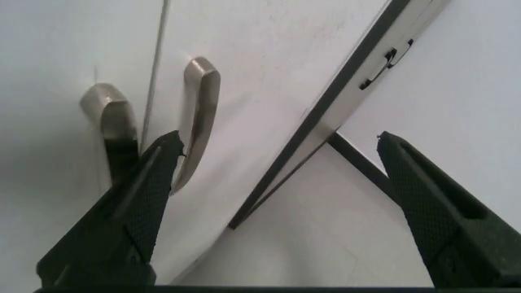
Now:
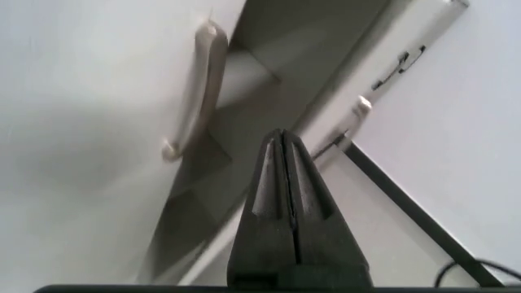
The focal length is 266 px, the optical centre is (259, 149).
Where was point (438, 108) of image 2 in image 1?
[430, 102]
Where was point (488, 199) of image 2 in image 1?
[486, 192]
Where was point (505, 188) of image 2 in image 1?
[503, 180]
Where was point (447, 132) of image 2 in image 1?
[440, 125]
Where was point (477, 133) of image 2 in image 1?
[471, 126]
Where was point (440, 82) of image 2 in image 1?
[430, 75]
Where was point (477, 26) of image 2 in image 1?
[466, 15]
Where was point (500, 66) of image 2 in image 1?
[491, 55]
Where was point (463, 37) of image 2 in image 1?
[452, 28]
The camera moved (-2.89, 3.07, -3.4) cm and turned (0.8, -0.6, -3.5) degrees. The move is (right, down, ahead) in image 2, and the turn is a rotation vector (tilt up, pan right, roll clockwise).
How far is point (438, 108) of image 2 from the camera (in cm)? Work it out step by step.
Same point in image 1: (430, 102)
Lens distortion: small
Corrected for the turn = (430, 102) rotated by (-0.8, 0.6, 3.5) degrees = (436, 116)
Shift in y = 116 − 108 = 8 px, too small to triangulate
Depth by eye ≈ 89.5 cm
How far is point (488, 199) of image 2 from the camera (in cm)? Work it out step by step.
Same point in image 1: (486, 192)
Lens distortion: small
Corrected for the turn = (486, 192) rotated by (-0.8, 0.6, 3.5) degrees = (488, 210)
Shift in y = 210 − 199 = 11 px
Pixels from centre = 210 − 149 = 61 px
Depth = (focal length × move down − pixels from centre × move ahead) ÷ shift = (266 × 3.07 − 61 × (-3.4)) ÷ 11 = (816.62 − (-207.4)) ÷ 11 = 1024.02 ÷ 11 = 93.1 cm
